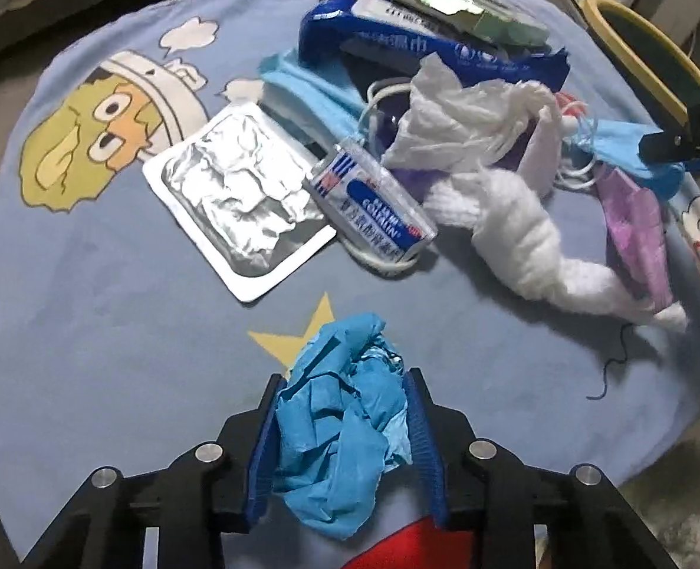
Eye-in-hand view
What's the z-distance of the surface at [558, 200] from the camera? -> 17.4 centimetres
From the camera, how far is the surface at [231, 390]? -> 13.3 centimetres
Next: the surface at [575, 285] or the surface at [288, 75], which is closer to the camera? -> the surface at [575, 285]
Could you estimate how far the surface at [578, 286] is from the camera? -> 13.2 centimetres
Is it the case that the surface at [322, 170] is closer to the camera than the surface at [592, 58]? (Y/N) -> Y
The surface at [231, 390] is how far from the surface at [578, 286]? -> 14.9 centimetres
